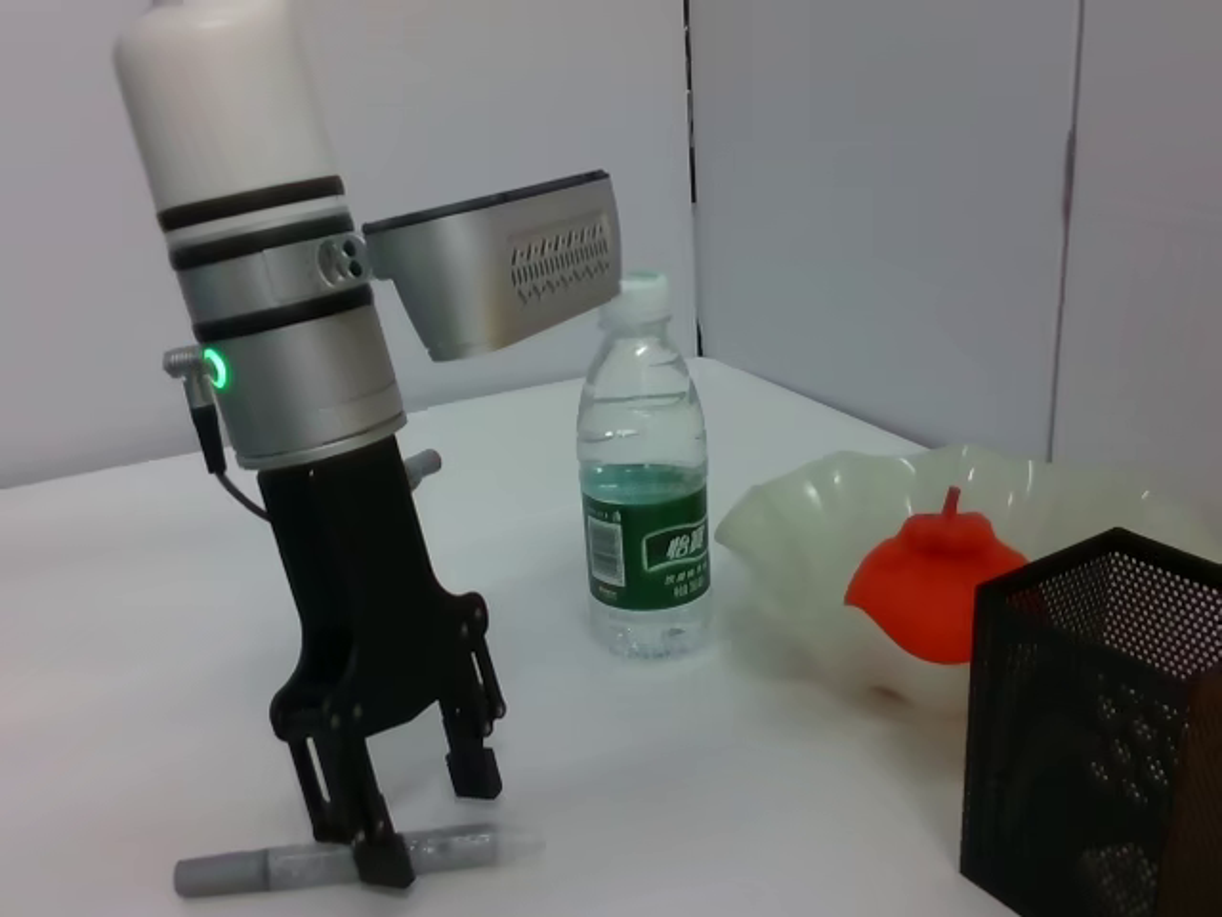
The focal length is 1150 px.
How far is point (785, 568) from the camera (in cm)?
56.8
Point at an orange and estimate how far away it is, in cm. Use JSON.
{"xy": [936, 583], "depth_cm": 48.9}
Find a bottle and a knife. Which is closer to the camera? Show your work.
Bottle: at (646, 490), depth ≈ 51.5 cm
Knife: at (287, 872), depth ≈ 40.7 cm
Depths: 40.7 < 51.5
Answer: knife
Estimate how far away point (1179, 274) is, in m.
0.593
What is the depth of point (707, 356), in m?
1.048
